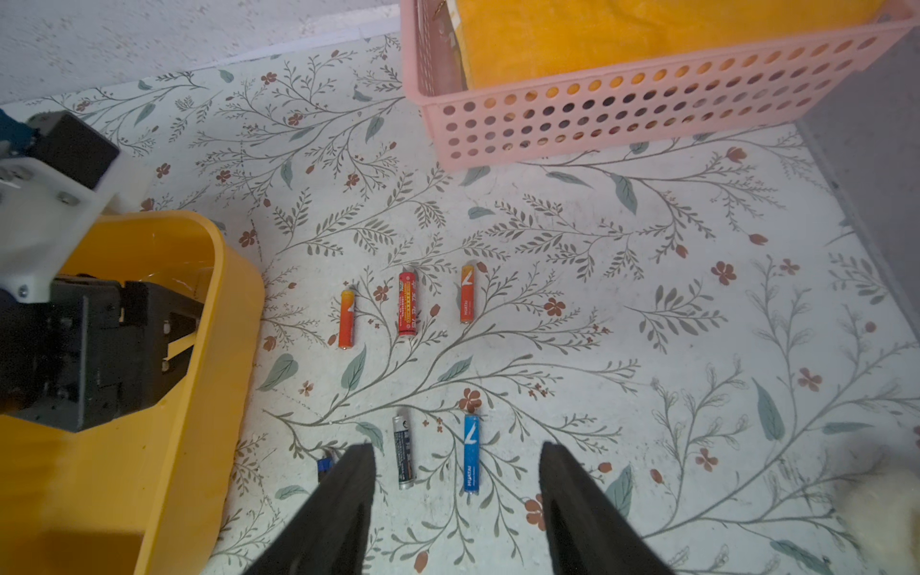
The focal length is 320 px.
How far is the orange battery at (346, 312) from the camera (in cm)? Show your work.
Actual size ≈ 4.4 cm
Edge pixels: (345, 348), (348, 290)
Apparent size = √((348 - 345)² + (348 - 290)²) = 58 px
Depth = focal length · actual size / apparent size = 320 · 4.4 / 58 = 24.3 cm
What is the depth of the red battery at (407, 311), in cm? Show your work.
Actual size ≈ 4.7 cm
Edge pixels: (407, 272), (407, 335)
Apparent size = 335 - 272 = 63 px
Depth = focal length · actual size / apparent size = 320 · 4.7 / 63 = 23.9 cm
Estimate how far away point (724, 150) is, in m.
0.276
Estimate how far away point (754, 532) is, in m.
0.190
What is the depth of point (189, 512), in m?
0.194
